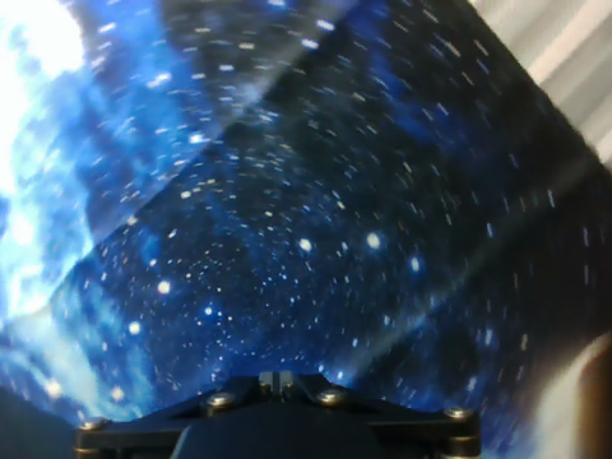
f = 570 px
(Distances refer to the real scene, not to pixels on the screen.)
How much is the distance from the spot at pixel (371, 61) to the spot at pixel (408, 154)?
roughly 8 centimeters
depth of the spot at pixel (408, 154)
roughly 48 centimeters
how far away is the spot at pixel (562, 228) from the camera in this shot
roughly 50 centimeters
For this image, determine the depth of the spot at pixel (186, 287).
roughly 47 centimeters
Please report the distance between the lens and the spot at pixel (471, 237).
roughly 49 centimeters
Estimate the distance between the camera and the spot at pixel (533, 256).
roughly 50 centimeters
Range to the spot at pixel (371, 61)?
roughly 47 centimeters
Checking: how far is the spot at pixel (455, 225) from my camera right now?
roughly 49 centimeters
